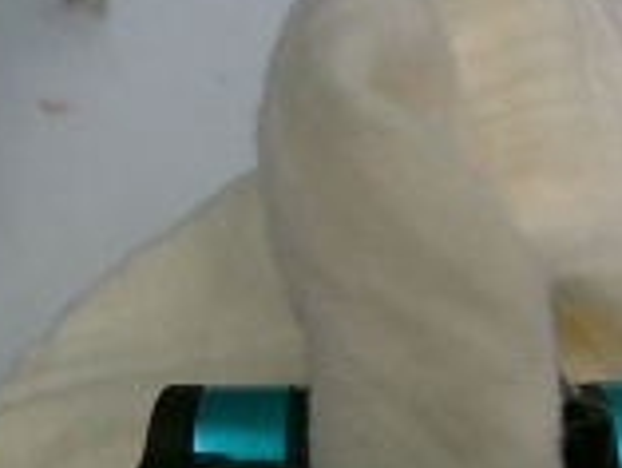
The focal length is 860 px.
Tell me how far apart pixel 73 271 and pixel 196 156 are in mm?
52

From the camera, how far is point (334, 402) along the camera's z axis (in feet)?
0.259

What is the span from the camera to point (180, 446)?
0.277 feet

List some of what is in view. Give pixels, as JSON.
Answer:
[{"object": "cloth", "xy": [489, 220]}]

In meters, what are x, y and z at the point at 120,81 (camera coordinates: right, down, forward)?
(-0.061, -0.049, 0.286)

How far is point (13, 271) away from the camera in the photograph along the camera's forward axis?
0.782ft

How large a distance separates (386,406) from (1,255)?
0.625ft

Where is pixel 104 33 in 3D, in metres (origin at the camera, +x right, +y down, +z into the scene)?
(-0.070, -0.067, 0.303)

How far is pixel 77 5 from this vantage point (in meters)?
0.314

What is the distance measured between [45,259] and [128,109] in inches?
2.40

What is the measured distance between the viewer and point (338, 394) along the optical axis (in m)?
0.079

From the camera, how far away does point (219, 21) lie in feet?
0.988

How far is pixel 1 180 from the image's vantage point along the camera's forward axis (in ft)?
0.859

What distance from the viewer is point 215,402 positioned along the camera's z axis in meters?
0.088
